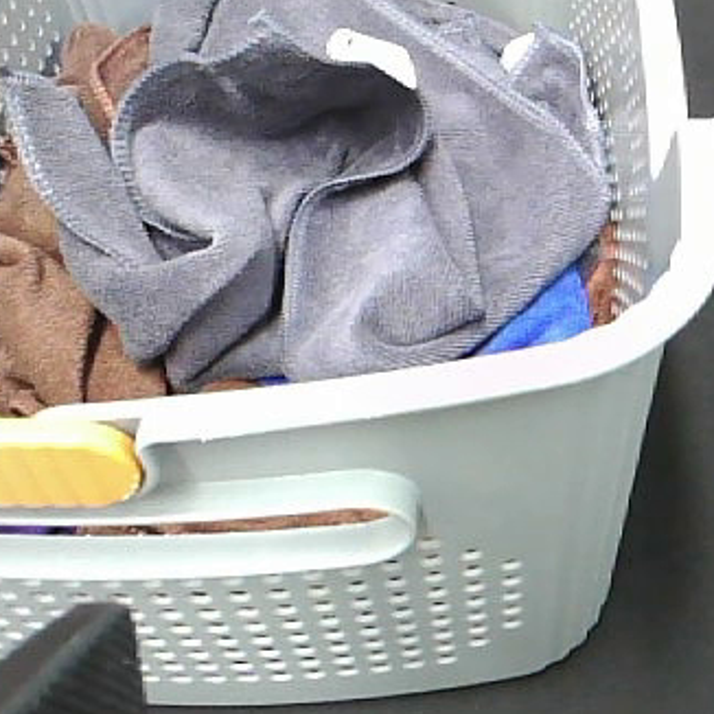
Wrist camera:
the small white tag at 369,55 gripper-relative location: left by 0.037 m / up by 0.045 m / forward by 0.286 m
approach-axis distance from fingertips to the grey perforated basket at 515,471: 0.117 m
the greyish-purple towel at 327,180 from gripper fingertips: 0.328 m
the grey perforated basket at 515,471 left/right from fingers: right by 0.008 m
